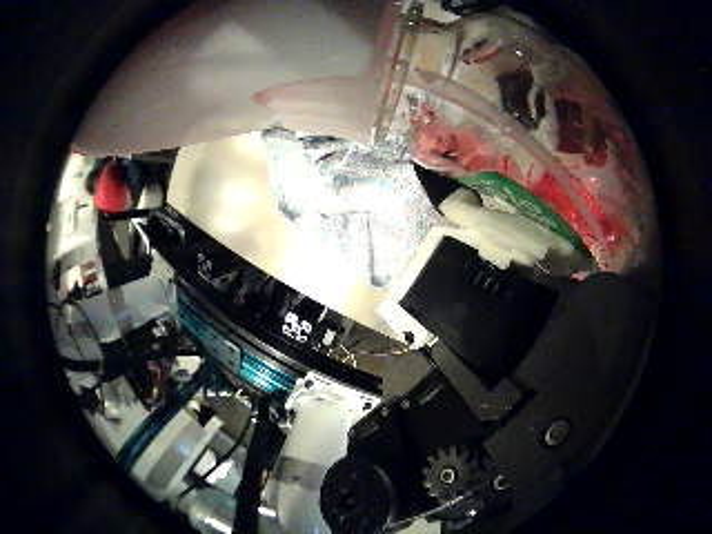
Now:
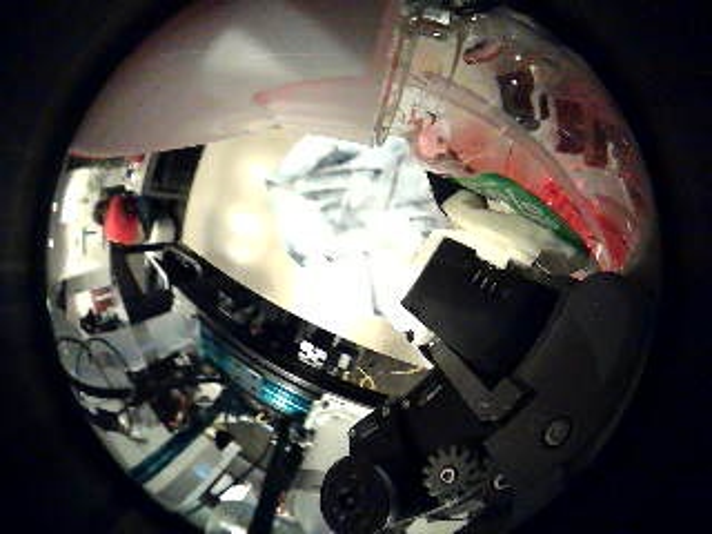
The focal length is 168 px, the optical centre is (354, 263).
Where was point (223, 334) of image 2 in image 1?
[202, 302]
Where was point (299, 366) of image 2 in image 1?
[282, 339]
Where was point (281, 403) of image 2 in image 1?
[261, 381]
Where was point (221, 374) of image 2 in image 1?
[199, 347]
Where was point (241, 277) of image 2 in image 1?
[226, 240]
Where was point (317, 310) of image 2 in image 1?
[305, 278]
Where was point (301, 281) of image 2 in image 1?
[290, 244]
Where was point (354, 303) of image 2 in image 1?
[348, 272]
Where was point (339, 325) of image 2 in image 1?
[328, 297]
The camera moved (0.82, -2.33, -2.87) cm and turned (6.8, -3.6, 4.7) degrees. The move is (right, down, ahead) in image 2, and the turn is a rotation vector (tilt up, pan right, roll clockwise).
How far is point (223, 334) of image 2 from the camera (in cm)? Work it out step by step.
Same point in image 1: (202, 302)
Lens distortion: too large to triangulate
Estimated depth ≈ 28.8 cm
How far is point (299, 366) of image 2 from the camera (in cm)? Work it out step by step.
Same point in image 1: (282, 339)
Lens distortion: too large to triangulate
Estimated depth ≈ 29.3 cm
